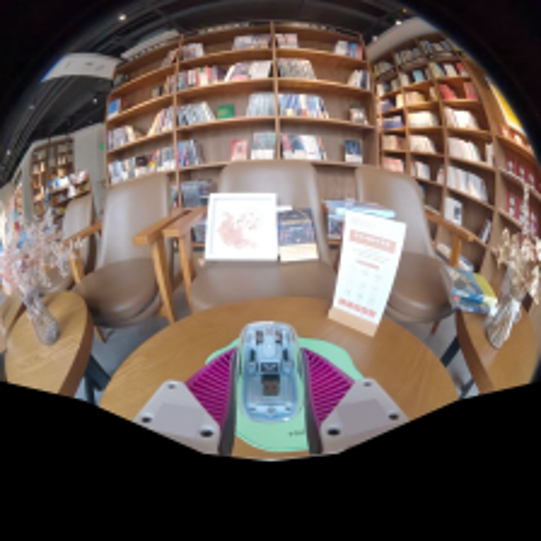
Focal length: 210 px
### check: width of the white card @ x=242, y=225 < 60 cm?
Yes

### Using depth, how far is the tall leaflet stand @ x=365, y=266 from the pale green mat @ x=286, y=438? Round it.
The tall leaflet stand @ x=365, y=266 and the pale green mat @ x=286, y=438 are 29 cm apart.

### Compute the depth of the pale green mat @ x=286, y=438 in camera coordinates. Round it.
The distance from the camera to the pale green mat @ x=286, y=438 is 21 cm.

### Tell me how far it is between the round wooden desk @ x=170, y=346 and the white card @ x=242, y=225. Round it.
From the round wooden desk @ x=170, y=346 to the white card @ x=242, y=225 it is 61 cm.

